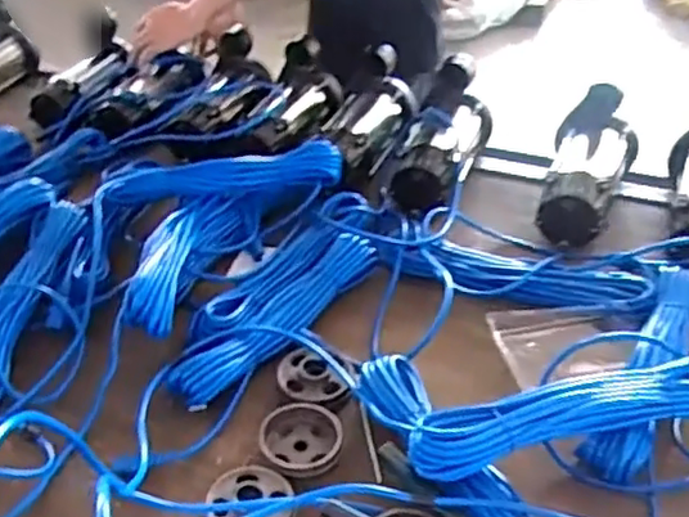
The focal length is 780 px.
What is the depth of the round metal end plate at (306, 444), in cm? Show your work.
Edges: (257, 440), (343, 440)
Actual span ≈ 9.2 cm
Span in pixels = 343 − 257 = 86 px
Distance = focal length × actual span / span in pixels = 780 × 9.2 / 86 = 83.4 cm
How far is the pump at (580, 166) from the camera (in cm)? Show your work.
Edges: (621, 91), (548, 243)
Actual span ≈ 24.2 cm
Span in pixels = √((621 − 548)² + (243 − 91)²) = 169 px
Distance = focal length × actual span / span in pixels = 780 × 24.2 / 169 = 111.7 cm
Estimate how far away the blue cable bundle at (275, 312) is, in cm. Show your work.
Edges: (184, 402), (356, 235)
Actual span ≈ 30.4 cm
Span in pixels = √((356 − 184)² + (402 − 235)²) = 240 px
Distance = focal length × actual span / span in pixels = 780 × 30.4 / 240 = 98.8 cm
